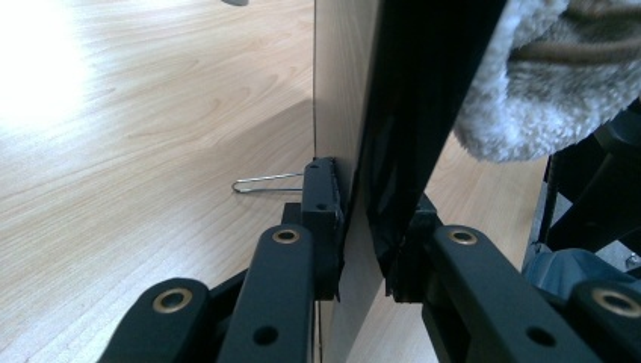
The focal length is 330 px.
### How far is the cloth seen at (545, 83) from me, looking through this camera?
11.6 centimetres

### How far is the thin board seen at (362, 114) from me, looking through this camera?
6.0 centimetres

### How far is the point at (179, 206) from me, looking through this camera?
25.7 centimetres

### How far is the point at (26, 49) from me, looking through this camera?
29.7 centimetres

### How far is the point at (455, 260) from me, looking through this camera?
6.7 centimetres

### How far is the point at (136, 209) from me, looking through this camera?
24.4 centimetres

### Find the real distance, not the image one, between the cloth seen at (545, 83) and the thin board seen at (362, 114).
9.5 centimetres

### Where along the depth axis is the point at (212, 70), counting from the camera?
36.6 centimetres

